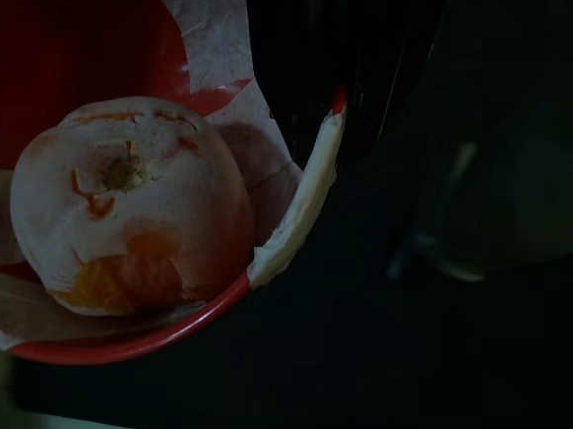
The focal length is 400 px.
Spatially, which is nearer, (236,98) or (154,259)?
(154,259)

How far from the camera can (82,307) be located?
0.095m

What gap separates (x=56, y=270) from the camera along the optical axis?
10.0 centimetres

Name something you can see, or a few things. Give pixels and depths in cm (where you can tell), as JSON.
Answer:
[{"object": "peeled orange fruit", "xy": [130, 207], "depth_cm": 8.9}, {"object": "red bowl", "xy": [46, 34]}]

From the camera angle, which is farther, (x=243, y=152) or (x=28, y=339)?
(x=243, y=152)

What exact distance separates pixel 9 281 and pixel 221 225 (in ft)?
0.212

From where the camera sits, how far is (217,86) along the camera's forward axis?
13.3cm

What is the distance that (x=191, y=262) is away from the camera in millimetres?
90

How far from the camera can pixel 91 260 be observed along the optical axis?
0.093 meters

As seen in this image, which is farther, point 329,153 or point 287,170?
point 287,170

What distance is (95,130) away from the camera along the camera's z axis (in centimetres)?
9.9

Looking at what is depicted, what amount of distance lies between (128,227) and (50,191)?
23 millimetres

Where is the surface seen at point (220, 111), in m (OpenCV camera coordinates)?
(-0.022, -0.034, 0.132)

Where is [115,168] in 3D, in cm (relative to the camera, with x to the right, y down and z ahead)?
(-4.0, -1.1, 9.3)

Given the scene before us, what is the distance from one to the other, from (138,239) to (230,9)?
8.1 centimetres

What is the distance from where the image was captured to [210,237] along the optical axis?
91 millimetres

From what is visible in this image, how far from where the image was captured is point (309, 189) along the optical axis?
0.232 feet

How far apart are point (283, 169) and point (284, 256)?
0.146 feet
